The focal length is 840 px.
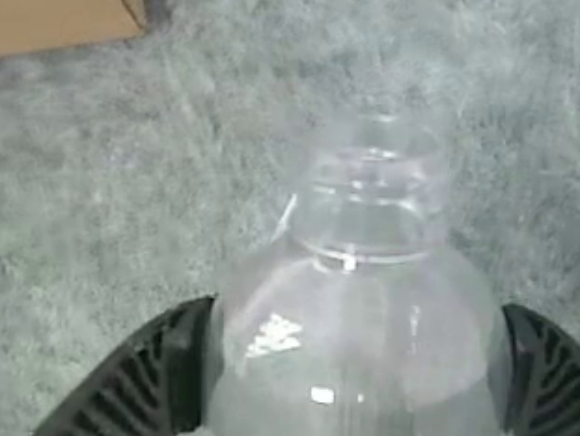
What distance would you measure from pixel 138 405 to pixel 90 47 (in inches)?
5.96

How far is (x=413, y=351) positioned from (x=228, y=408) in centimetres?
2.9

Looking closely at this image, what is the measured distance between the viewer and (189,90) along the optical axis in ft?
0.774

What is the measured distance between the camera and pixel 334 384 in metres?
0.124

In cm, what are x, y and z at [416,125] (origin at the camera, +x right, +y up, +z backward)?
(3.5, 2.5, -22.8)

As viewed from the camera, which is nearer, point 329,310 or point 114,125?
point 329,310

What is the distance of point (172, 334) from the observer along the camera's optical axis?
12.6 cm

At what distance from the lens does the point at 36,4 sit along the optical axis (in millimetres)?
209

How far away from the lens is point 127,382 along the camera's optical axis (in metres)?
0.115

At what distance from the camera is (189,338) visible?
0.414ft

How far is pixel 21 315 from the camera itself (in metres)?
0.223

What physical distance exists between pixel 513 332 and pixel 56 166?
5.84 inches

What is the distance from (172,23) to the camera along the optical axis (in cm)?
24.1

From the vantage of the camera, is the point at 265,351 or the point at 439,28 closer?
the point at 265,351

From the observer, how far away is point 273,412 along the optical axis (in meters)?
0.126

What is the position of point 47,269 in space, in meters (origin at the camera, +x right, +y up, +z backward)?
(-0.062, -0.013, -0.226)

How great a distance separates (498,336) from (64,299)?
132mm

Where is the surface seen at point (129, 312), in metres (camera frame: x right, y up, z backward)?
(-0.041, -0.024, -0.221)

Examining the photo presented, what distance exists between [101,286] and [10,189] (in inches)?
1.46

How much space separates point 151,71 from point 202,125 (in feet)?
0.071

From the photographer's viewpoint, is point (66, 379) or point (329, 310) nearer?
point (329, 310)
